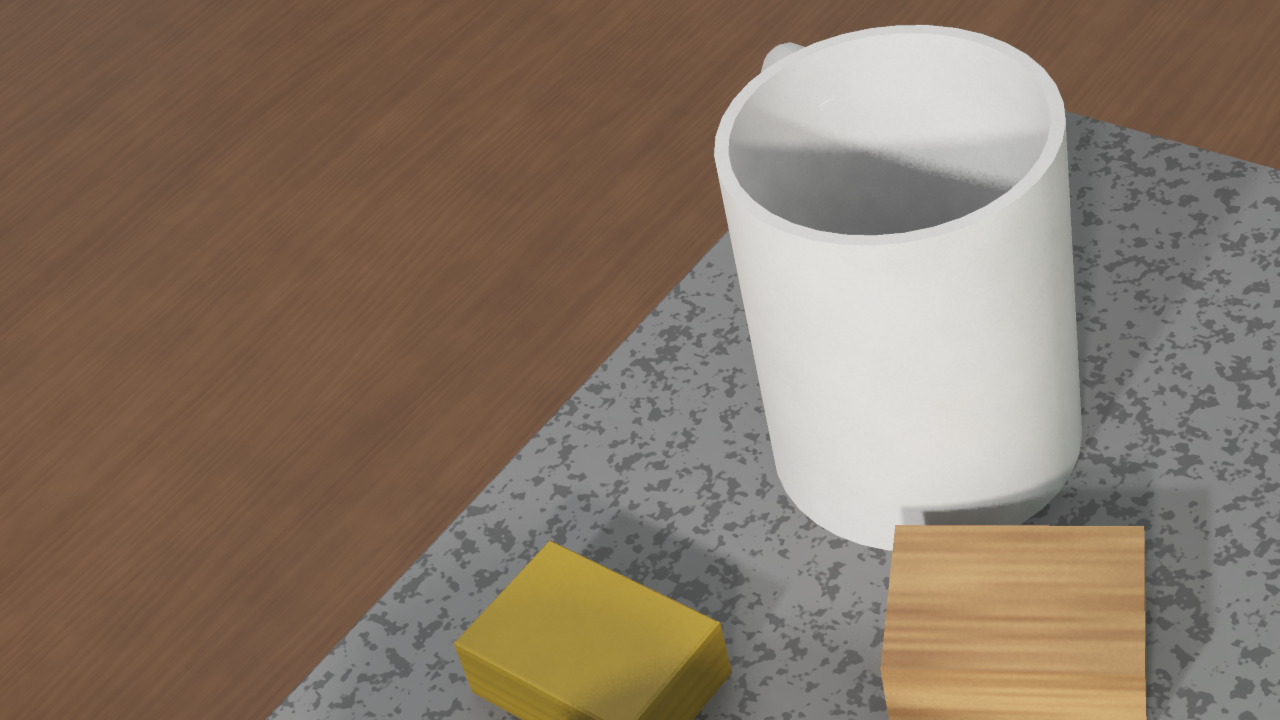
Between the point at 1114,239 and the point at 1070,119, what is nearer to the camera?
the point at 1114,239

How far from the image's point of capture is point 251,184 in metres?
2.001

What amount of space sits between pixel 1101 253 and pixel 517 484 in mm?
160

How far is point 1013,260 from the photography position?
43.0cm

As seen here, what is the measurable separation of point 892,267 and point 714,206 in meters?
1.438

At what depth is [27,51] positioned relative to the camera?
224.2cm

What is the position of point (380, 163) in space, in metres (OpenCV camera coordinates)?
(-0.243, -0.184, 1.988)

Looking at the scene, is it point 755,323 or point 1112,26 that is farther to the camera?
point 1112,26

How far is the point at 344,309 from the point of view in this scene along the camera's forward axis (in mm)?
1845

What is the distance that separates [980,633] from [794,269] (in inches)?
3.29

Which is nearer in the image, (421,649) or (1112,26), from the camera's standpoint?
(421,649)

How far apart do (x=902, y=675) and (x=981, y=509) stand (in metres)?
0.055

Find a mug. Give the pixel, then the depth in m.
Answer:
[918,319], 0.431 m

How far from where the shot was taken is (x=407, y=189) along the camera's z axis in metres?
1.952

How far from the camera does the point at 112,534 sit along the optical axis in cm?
169.6

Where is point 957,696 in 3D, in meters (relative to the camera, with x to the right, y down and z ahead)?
(0.065, 0.069, 0.435)

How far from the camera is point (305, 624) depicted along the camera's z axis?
1590 millimetres

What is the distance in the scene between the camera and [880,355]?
439 millimetres
